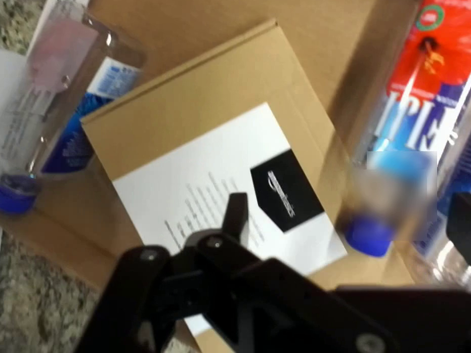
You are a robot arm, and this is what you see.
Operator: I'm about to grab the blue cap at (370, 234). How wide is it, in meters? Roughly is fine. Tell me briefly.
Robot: Best guess: 0.03 m.
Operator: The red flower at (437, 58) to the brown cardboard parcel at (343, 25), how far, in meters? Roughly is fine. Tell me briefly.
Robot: It's about 0.09 m.
